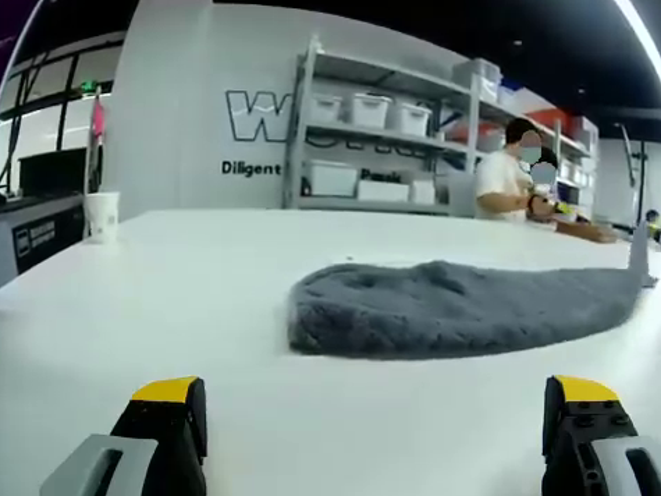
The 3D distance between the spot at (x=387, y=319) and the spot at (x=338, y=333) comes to 0.03 m.
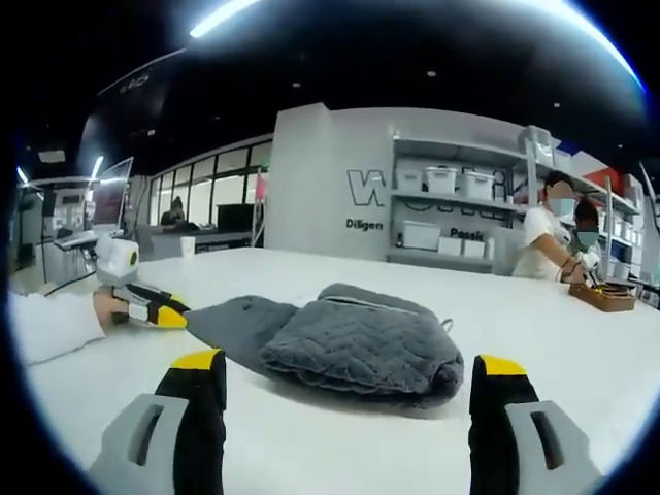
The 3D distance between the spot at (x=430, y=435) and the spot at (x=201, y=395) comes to 0.17 m.
